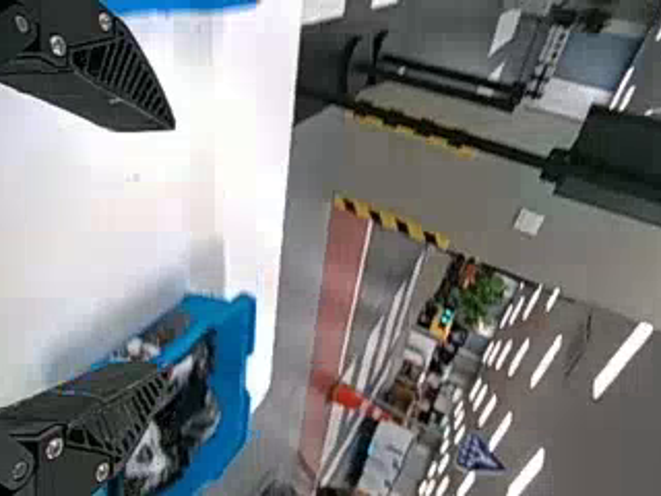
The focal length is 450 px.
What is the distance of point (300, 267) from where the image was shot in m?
2.923

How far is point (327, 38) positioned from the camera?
2.125 metres

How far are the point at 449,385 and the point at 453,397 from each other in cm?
27.5

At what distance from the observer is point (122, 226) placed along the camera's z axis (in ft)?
1.344

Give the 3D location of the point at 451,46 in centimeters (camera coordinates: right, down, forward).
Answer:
(114.7, -191.5, 421.5)

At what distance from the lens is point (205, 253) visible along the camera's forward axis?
0.544 metres

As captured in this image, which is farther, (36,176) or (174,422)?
(174,422)

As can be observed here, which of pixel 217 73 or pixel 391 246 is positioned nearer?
pixel 217 73

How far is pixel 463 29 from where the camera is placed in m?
4.389

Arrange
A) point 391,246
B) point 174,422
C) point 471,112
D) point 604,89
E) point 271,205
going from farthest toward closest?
1. point 604,89
2. point 391,246
3. point 471,112
4. point 271,205
5. point 174,422

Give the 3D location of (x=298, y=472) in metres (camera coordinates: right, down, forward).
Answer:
(-0.358, 2.508, 4.977)

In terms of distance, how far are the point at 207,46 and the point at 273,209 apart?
275 millimetres

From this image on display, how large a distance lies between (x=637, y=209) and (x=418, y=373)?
8.093m

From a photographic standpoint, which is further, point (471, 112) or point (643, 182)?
point (471, 112)

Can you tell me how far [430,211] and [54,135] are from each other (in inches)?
97.87

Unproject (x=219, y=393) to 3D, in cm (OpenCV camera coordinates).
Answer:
(-15.9, 21.0, 64.1)

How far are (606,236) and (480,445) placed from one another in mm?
2932

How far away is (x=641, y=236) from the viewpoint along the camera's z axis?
2163mm

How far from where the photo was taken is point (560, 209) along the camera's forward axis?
229.1 centimetres

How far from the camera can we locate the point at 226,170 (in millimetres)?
516

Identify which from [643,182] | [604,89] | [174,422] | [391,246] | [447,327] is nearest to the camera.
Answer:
[174,422]

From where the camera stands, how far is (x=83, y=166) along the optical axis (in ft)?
1.145

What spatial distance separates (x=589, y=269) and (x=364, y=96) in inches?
62.24
